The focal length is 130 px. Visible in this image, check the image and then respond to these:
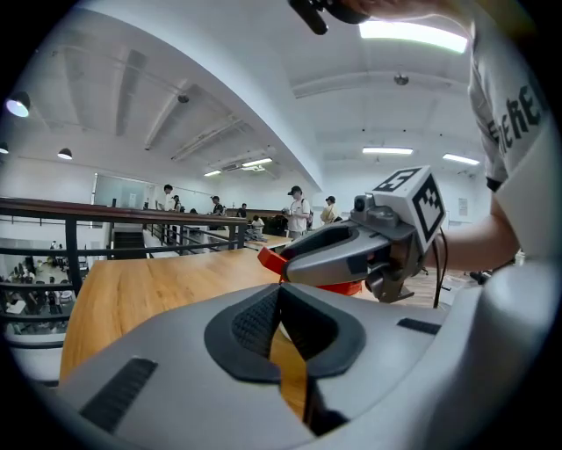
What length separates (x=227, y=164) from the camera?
500.7cm

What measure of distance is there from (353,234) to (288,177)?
16.327 ft

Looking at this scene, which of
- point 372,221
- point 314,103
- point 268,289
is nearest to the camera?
point 268,289

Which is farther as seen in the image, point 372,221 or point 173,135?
point 173,135

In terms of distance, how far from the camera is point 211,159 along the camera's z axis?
488.9 centimetres

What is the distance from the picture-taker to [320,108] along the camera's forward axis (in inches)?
88.29

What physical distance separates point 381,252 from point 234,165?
16.086 ft

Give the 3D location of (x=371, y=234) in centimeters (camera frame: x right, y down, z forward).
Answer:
(9.5, 1.5, 11.9)

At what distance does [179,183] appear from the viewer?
4788 millimetres

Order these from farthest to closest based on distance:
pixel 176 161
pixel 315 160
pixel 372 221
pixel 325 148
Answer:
pixel 176 161 → pixel 325 148 → pixel 315 160 → pixel 372 221

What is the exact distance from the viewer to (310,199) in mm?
4453

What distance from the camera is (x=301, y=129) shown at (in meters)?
2.316

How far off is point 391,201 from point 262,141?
4152 millimetres

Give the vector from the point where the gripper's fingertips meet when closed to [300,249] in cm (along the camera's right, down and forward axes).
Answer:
(2.1, -1.5, 5.9)

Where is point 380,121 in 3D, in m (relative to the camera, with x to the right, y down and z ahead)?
(2.319, -2.237, 2.132)

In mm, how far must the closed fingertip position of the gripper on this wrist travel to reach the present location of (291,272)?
11

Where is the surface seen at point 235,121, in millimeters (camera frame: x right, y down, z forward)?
(-1037, -2386, 2690)

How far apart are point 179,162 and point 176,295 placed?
21.257ft

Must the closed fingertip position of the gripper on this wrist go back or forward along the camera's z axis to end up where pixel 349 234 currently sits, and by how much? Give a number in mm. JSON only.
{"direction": "forward", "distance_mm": 41}

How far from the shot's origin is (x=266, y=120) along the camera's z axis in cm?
136.4

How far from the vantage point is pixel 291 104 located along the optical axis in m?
1.897

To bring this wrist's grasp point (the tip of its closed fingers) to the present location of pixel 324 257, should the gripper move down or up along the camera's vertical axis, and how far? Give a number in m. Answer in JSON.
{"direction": "up", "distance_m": 0.020}

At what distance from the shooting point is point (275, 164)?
4962 millimetres

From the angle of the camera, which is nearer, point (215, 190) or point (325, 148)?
point (325, 148)

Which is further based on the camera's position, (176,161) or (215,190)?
(215,190)

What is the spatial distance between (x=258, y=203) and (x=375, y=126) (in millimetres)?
4518

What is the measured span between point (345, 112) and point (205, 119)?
3.416m
